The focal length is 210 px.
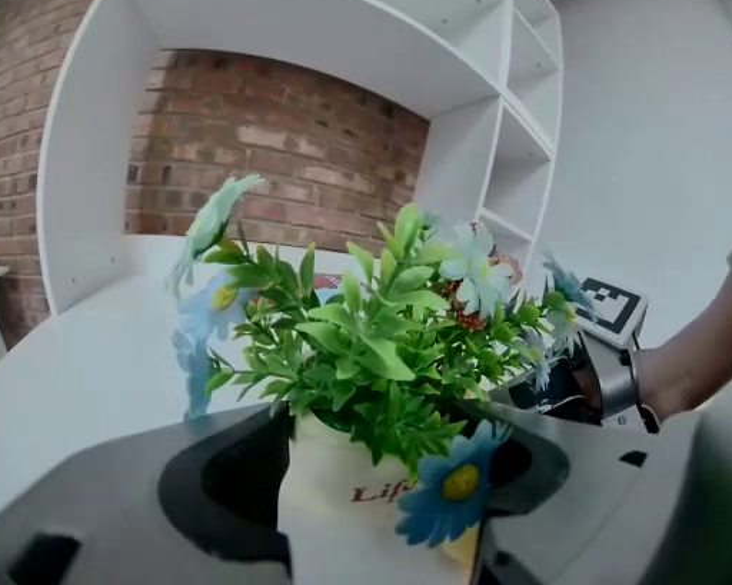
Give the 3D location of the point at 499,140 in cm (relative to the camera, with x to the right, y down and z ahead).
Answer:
(35.6, -41.4, 45.6)

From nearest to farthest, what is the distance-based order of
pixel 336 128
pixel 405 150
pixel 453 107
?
pixel 453 107, pixel 336 128, pixel 405 150

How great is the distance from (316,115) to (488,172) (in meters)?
0.438

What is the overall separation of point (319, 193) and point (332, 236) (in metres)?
0.123

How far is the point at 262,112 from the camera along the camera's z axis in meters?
0.410

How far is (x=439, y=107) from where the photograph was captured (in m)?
0.432

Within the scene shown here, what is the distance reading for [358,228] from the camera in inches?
24.53

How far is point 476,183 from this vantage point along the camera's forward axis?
0.378 m

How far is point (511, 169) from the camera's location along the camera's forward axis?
54.1 cm

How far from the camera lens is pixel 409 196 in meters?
0.649

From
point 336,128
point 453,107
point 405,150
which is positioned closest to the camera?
point 453,107

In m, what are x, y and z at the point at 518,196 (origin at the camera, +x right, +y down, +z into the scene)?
(0.447, -0.287, 0.528)

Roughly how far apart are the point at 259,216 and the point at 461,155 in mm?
502

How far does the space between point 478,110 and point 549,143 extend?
0.832 feet

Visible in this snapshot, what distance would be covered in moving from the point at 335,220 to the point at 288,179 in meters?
0.167

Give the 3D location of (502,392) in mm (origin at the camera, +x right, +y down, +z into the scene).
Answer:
(97, 71, 129)

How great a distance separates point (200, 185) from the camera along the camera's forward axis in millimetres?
420

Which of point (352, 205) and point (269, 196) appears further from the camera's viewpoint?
point (352, 205)

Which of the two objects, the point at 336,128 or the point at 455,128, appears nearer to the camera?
the point at 455,128

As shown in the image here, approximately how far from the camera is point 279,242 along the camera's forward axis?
550 millimetres

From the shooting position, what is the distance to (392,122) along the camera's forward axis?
0.536m

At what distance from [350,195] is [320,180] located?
0.092 m
